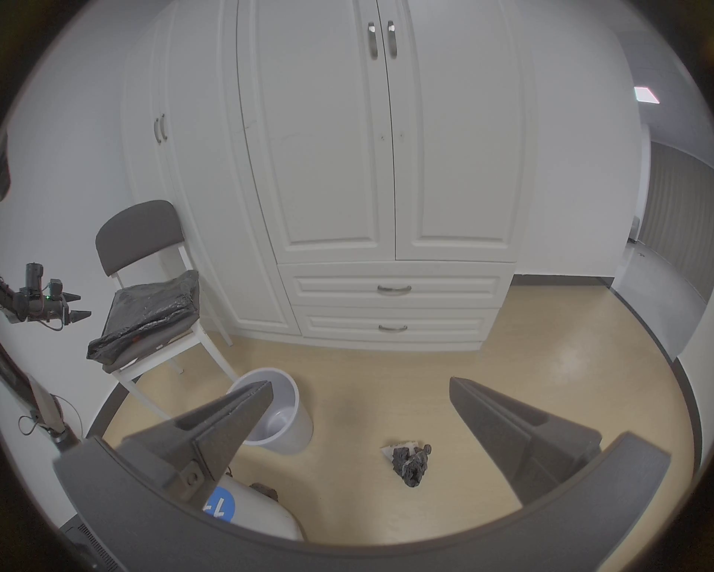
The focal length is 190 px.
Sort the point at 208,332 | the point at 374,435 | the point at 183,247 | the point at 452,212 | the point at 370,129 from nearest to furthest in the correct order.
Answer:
the point at 370,129
the point at 452,212
the point at 374,435
the point at 183,247
the point at 208,332

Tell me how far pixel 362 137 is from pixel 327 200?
188 millimetres

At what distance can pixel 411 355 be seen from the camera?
2.612 ft

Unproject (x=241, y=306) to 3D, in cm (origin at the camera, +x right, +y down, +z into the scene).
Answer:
(-53.0, 9.0, 80.1)

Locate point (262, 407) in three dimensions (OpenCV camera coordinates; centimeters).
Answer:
(-4.5, 5.8, 7.7)

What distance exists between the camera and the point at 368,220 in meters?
0.52

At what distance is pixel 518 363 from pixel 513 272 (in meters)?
0.46

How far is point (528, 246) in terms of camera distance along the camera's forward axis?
97.3 centimetres

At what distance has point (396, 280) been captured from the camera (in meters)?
0.61

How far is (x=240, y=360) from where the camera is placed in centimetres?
83.0

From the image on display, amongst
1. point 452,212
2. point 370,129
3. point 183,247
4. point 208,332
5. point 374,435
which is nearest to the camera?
point 370,129

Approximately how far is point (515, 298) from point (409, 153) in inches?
45.74

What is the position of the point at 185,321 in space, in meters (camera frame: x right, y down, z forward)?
(-0.484, 0.097, 0.423)

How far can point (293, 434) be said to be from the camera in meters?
0.41

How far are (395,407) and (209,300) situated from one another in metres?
0.98

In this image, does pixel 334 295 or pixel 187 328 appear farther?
pixel 334 295

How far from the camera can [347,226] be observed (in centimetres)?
53.5

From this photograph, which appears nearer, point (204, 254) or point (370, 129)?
point (370, 129)

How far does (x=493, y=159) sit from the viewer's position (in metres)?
0.37

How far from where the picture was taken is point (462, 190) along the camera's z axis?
42.9cm

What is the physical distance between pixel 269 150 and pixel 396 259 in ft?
1.59

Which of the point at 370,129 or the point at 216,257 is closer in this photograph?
the point at 370,129

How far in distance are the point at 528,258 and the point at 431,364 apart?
1.02 m
